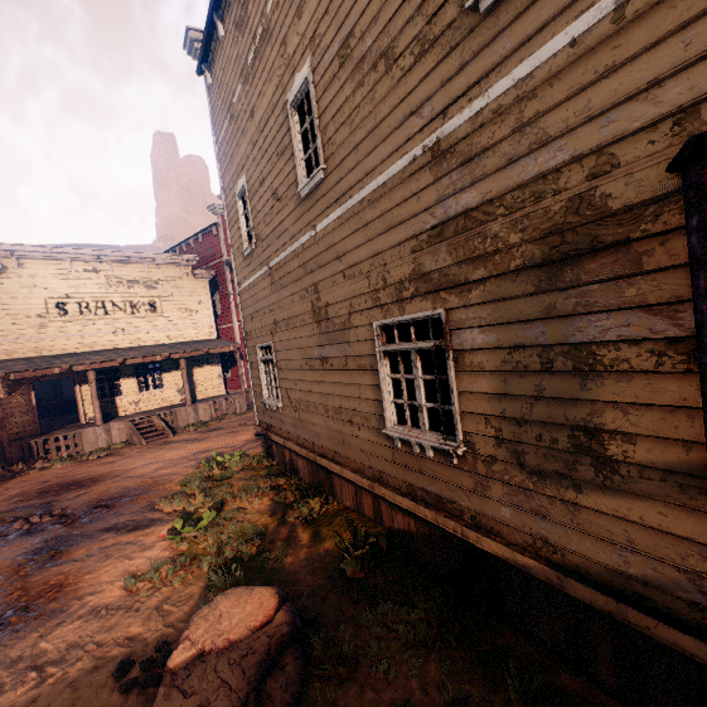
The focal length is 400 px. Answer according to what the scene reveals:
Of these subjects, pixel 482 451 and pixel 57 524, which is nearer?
pixel 482 451

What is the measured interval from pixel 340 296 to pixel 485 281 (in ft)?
9.31

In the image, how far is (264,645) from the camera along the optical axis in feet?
12.8

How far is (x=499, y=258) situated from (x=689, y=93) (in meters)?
1.52

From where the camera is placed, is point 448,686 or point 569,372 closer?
point 569,372

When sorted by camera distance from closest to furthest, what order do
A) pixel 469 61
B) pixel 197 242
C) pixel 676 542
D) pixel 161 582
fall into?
pixel 676 542 → pixel 469 61 → pixel 161 582 → pixel 197 242

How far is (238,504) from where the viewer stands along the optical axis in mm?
8448

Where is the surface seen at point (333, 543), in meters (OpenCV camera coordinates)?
(-0.31, 2.92, 6.12)

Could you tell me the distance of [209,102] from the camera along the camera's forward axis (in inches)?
451

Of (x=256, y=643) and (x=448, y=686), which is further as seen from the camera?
(x=256, y=643)

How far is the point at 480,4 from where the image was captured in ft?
10.9

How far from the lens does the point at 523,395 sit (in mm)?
3516

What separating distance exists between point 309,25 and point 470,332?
527cm

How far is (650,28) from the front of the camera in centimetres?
242

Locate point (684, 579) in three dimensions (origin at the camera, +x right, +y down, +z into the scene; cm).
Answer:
(214, 146, 263)

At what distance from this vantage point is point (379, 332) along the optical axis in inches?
213

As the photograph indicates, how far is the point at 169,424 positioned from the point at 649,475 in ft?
64.3

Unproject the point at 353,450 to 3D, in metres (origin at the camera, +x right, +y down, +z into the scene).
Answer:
(-0.01, 1.59, 6.58)

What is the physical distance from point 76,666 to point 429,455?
15.1 ft

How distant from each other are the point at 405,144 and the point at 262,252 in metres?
5.48

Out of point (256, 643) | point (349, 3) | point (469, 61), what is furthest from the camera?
point (349, 3)

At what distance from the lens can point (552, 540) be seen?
3.46 m

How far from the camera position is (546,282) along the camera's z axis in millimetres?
3197
